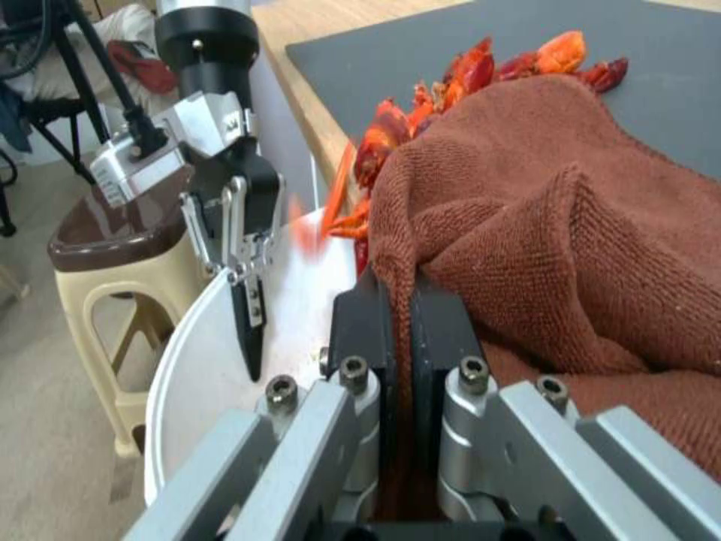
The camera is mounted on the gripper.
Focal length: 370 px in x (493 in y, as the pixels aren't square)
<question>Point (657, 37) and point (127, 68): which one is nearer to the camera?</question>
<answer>point (657, 37)</answer>
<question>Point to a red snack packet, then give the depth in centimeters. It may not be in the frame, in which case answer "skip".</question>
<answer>skip</answer>
